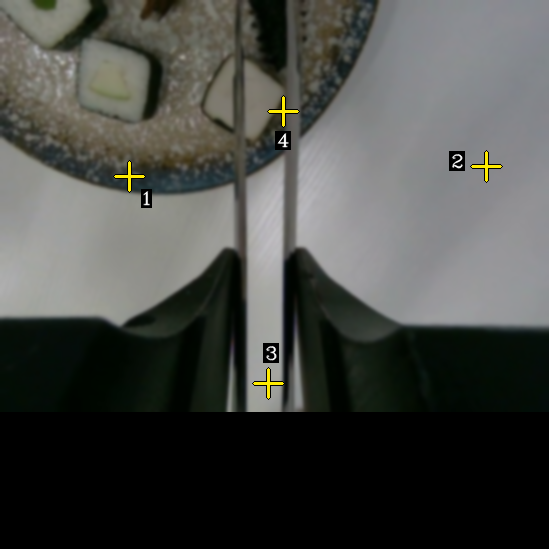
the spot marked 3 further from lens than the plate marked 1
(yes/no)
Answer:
Yes.
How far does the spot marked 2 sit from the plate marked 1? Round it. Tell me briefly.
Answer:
My estimate is 26 centimeters.
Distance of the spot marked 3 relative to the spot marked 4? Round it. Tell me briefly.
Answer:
Roughly 26 centimeters.
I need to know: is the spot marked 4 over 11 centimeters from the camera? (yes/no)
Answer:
Yes.
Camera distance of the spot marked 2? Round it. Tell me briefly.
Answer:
I'd say 25 centimeters.
